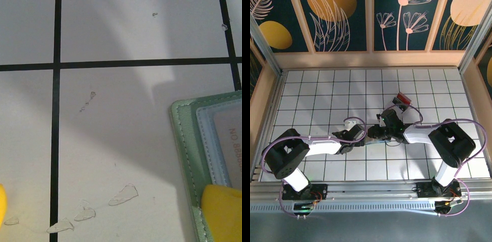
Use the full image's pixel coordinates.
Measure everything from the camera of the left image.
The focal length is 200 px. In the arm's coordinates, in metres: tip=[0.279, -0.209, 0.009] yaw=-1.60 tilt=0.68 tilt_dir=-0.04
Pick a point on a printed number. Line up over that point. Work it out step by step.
Printed number: at (238, 158)
Going straight down, the gripper lands at: (103, 193)
Gap right in the picture ≈ 0.064 m
Gap up in the picture ≈ 0.017 m
Picture right, in the arm's axes = (cos(yaw), sin(yaw)) = (cos(-1.60), sin(-1.60)) = (-0.029, -1.000)
Picture up, in the arm's axes = (-sin(yaw), cos(yaw)) = (1.000, -0.029)
Move = gap right × picture right + gap up × picture up = 0.064 × (-0.029, -1.000) + 0.017 × (1.000, -0.029) = (0.015, -0.064) m
New position = tip + move = (0.279, -0.209) + (0.015, -0.064) = (0.294, -0.273) m
Length of the move = √(0.015² + (-0.064)²) = 0.066 m
Already lined up (within 0.02 m)? 0.066 ≥ 0.02, so no
